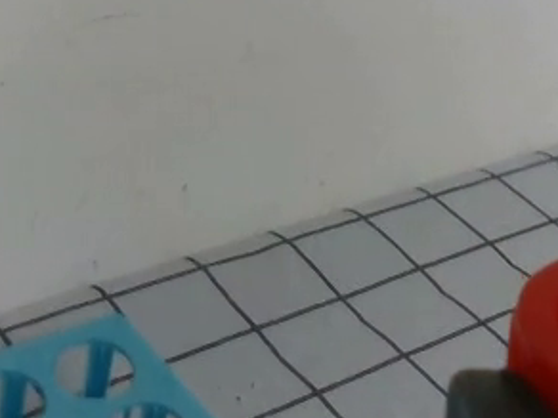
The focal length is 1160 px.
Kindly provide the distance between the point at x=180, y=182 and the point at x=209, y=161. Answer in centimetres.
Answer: 1.6cm
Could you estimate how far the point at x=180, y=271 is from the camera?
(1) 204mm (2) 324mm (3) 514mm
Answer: (3) 514mm
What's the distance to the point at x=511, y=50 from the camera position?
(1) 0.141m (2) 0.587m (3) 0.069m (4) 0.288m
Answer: (2) 0.587m
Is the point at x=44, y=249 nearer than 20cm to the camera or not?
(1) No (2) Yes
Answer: (1) No
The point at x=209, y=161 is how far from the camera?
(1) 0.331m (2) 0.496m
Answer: (2) 0.496m
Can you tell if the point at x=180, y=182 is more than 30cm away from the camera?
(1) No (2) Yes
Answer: (2) Yes
